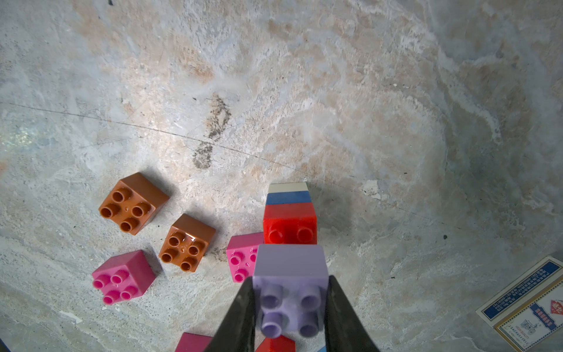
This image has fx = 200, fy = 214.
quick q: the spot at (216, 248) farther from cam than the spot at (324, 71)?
Yep.
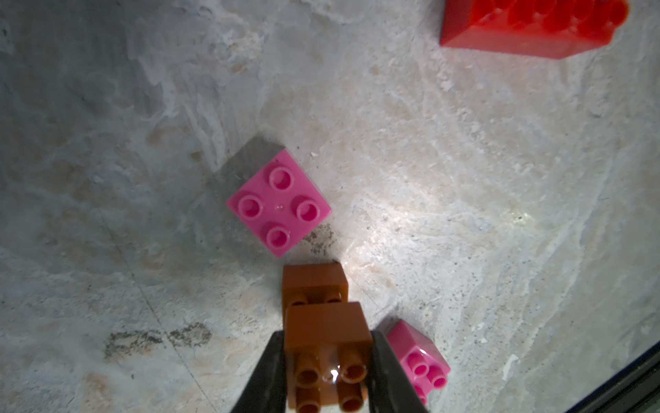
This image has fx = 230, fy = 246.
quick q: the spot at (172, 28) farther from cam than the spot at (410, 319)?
Nope.
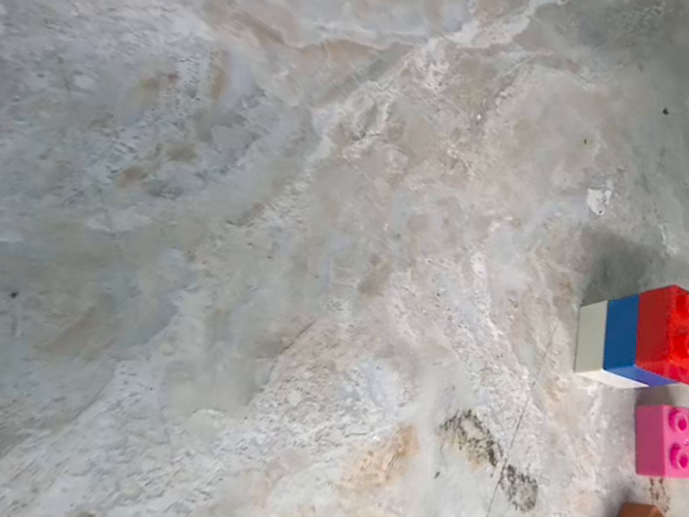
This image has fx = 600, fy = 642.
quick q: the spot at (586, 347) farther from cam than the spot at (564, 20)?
Nope.
